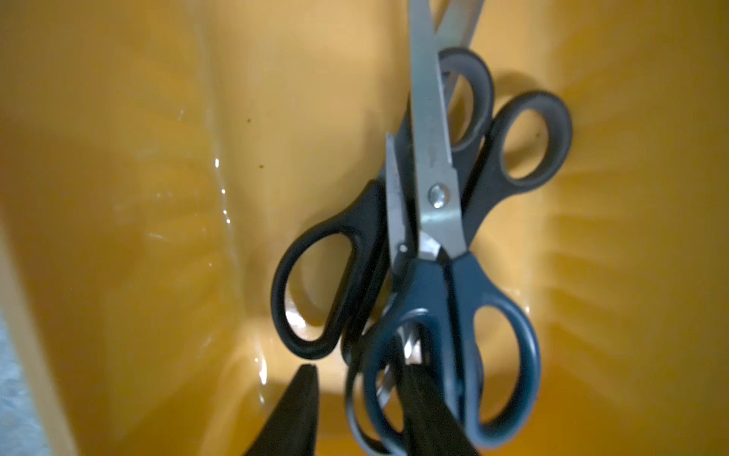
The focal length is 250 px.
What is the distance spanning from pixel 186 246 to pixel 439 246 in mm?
91

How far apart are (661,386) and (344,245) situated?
11.1cm

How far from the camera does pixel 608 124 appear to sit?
0.275 ft

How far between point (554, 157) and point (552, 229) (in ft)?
0.095

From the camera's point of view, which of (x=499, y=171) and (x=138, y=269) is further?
(x=499, y=171)

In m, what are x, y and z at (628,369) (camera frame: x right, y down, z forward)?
(0.091, 0.043, 0.086)

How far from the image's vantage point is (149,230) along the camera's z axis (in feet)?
0.263

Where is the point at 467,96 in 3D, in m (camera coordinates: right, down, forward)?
(0.044, -0.052, 0.104)

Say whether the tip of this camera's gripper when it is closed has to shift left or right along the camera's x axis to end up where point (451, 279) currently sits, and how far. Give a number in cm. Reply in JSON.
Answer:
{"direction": "right", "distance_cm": 3.0}

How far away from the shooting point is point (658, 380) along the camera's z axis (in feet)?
0.256

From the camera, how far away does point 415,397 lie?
76mm

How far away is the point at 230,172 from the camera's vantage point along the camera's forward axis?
106 millimetres

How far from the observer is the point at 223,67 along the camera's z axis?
0.099 metres

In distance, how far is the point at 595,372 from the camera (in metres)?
0.097

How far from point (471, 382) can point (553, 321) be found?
6.0 centimetres

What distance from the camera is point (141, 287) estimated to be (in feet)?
0.248

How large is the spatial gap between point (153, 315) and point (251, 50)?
9.4 cm

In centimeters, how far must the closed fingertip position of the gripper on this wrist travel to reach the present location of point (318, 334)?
3.1

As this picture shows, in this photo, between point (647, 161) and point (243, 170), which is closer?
point (647, 161)

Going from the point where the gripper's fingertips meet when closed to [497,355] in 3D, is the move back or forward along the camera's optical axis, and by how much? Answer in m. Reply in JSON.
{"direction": "forward", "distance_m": 0.030}

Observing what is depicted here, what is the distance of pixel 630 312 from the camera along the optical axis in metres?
0.084

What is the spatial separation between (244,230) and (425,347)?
8.5 centimetres

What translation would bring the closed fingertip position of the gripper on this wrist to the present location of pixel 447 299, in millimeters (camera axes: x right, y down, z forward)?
(29, -30, -11)

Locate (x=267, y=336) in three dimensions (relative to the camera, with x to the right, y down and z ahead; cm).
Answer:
(-4.2, 4.5, 11.9)

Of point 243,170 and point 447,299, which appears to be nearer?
point 447,299
